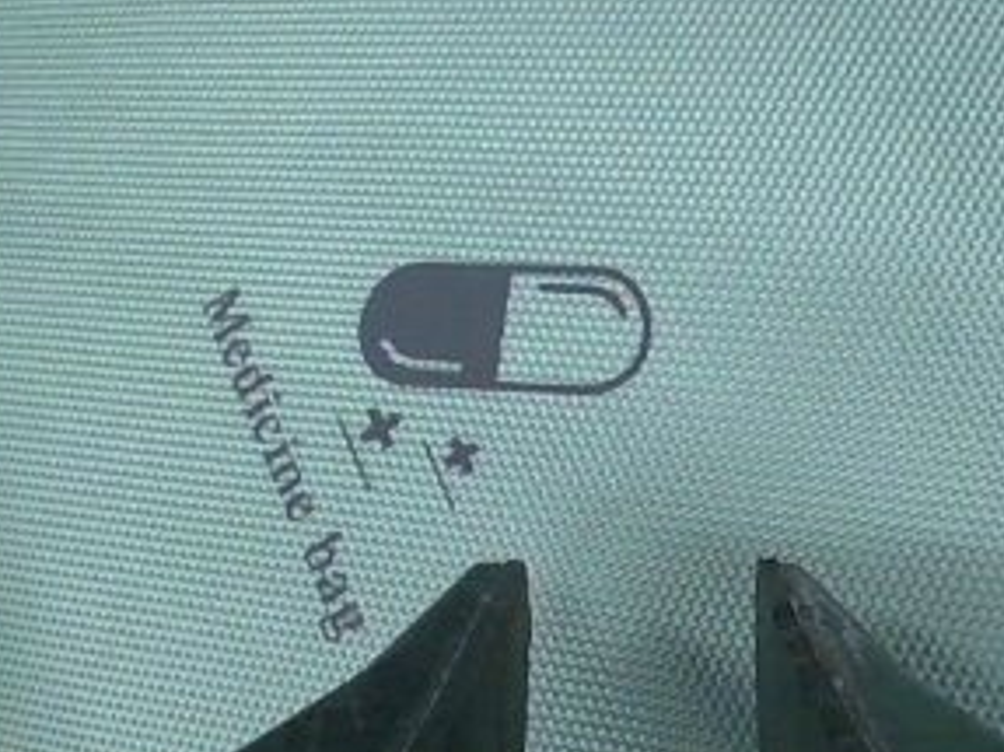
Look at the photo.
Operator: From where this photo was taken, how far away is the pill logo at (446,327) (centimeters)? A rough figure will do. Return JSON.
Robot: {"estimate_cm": 18}
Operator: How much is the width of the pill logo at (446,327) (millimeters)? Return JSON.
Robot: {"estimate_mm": 16}
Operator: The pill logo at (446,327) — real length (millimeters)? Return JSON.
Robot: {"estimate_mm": 39}
